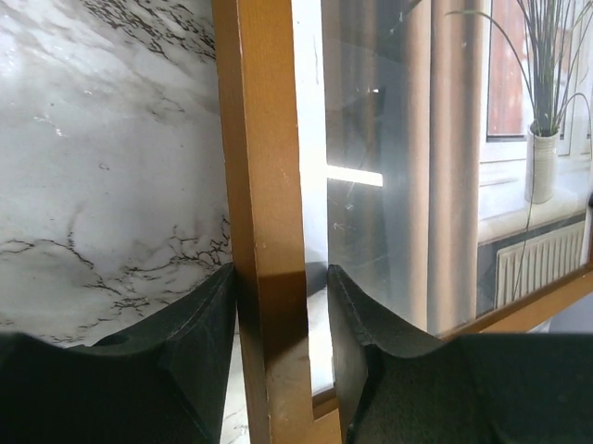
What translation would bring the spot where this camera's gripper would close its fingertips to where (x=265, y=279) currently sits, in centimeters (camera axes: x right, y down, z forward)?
(-0.5, -0.1, -2.5)

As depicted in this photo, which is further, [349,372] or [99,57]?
[99,57]

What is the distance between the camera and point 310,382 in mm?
142

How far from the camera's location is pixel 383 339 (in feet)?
0.246

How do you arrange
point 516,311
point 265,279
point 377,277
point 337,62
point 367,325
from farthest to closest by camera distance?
point 516,311 > point 377,277 > point 337,62 > point 265,279 > point 367,325

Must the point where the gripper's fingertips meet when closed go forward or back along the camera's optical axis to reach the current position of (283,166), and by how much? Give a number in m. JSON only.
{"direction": "back", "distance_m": 0.027}

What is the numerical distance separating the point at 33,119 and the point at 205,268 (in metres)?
0.092

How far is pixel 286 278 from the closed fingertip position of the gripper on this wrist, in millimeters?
20

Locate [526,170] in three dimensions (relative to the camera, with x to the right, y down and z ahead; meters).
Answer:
(0.160, -0.039, 0.253)

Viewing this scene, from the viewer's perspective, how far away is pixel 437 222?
0.200 metres

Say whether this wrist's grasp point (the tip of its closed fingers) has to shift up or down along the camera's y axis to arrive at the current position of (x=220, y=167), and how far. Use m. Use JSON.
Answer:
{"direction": "up", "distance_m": 0.047}

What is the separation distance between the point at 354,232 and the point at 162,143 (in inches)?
3.59

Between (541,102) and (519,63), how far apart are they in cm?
4.0

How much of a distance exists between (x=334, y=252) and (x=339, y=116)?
5.7 centimetres

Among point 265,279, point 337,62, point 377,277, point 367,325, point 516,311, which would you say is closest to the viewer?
point 367,325

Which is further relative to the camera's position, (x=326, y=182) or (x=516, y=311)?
(x=516, y=311)

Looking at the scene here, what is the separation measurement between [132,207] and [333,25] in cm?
11.0

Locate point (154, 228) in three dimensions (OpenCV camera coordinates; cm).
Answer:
(-6.4, 0.1, 15.8)

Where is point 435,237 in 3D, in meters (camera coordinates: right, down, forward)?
(0.076, 0.006, 0.201)

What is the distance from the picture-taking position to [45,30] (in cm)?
11.9

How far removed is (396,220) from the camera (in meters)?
0.180

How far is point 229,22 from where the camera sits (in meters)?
0.113

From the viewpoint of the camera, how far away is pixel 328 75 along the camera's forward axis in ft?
0.471

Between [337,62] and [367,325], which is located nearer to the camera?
[367,325]

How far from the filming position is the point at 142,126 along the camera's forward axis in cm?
14.5

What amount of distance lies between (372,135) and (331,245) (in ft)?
0.177

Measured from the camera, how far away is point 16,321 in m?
0.133
